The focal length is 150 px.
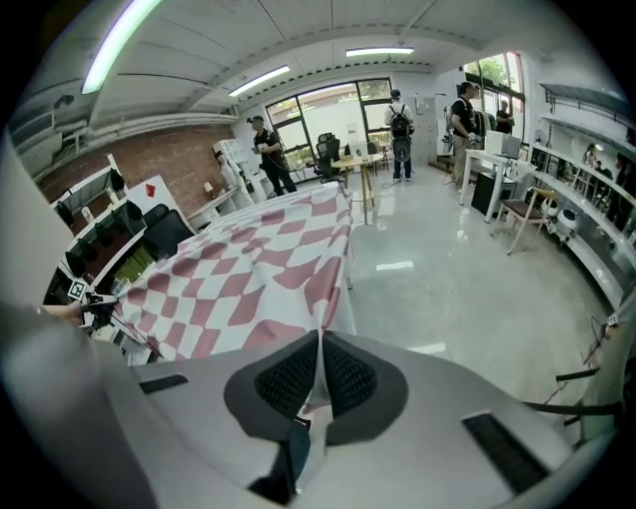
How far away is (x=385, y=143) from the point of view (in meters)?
4.10

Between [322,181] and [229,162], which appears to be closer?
[229,162]

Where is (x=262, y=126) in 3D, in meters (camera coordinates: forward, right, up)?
(2.105, -0.960, 2.216)

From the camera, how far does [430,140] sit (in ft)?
10.56

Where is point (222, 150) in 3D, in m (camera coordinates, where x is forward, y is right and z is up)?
(3.143, -2.476, 2.719)

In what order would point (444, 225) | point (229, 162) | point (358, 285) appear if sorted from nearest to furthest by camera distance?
point (358, 285) → point (444, 225) → point (229, 162)

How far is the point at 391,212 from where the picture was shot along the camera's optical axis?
206.8cm

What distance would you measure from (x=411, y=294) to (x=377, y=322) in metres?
0.37

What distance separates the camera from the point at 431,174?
2993 millimetres

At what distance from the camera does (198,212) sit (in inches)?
94.46

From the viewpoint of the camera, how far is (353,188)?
324.6cm

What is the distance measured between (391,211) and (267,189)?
394.4 centimetres

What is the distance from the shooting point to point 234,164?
2.93m

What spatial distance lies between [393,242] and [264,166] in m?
2.60

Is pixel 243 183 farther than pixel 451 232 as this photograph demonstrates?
Yes

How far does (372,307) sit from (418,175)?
367.7cm

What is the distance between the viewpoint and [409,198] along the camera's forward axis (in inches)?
89.64
